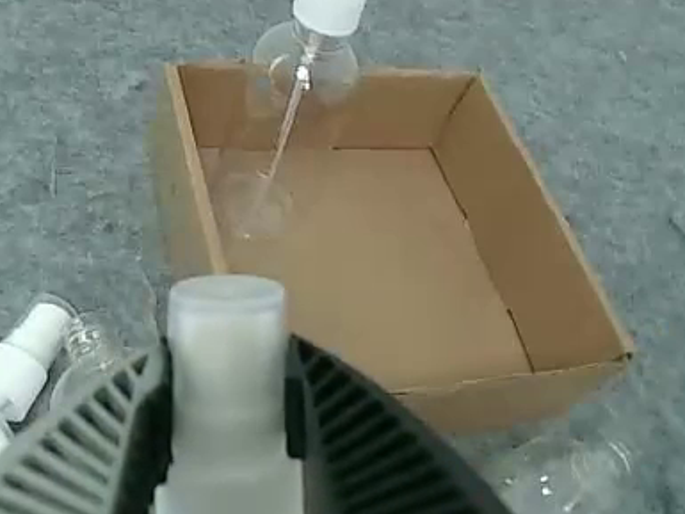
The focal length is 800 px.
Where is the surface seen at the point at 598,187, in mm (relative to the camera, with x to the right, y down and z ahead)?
(135, -37, 436)

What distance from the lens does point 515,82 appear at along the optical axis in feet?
1.549

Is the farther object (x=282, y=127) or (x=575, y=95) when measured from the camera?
(x=575, y=95)

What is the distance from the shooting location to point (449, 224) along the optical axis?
38.6cm

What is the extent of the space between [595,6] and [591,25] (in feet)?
0.083

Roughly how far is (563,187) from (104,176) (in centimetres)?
23.5

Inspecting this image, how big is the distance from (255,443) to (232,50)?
326mm

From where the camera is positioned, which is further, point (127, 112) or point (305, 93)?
point (127, 112)

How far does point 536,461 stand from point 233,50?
0.817 ft

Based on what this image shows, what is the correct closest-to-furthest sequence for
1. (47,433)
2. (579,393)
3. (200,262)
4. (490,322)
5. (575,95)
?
(47,433) → (200,262) → (579,393) → (490,322) → (575,95)

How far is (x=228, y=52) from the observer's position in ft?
1.361

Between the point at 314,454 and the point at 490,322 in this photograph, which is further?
the point at 490,322

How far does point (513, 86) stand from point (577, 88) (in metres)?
0.044

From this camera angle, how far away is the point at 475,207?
38.6 cm

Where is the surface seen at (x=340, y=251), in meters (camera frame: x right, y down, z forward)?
(-0.001, -0.002, 0.355)

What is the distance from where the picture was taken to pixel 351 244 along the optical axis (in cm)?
36.0

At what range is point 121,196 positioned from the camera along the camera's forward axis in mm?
335

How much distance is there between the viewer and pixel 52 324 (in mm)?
272

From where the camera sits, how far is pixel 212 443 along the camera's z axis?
0.122m

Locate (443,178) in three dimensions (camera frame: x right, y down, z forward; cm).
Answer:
(5.0, -3.9, 40.2)

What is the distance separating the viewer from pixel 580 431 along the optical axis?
0.334m

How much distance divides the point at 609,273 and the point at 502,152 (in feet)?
0.271

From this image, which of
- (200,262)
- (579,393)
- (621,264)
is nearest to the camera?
(200,262)
